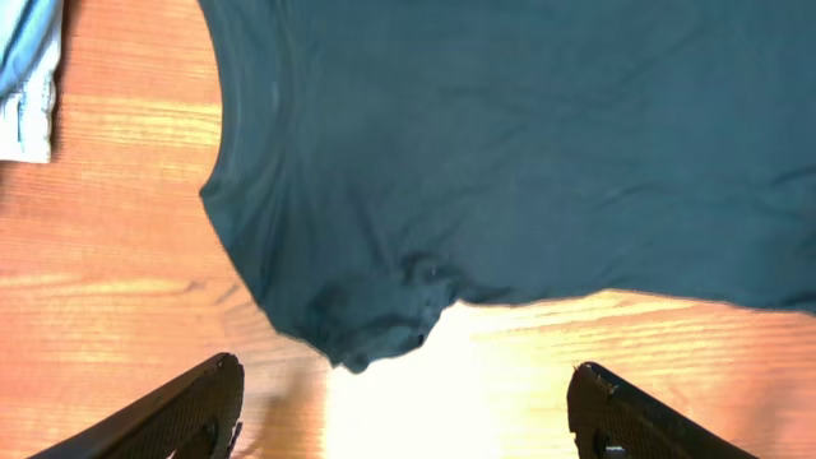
Query: Reply with right or left: which side of the fabric near <514, 152> is the cloth near <38, 64> on in the image?
Result: left
Query: The direction from the cloth near <38, 64> to the fabric near <514, 152> in the image: down or up?
Result: down
Query: Would going 20cm forward take the gripper's fingertips beyond the cloth near <38, 64>? Return a boolean.
Result: false
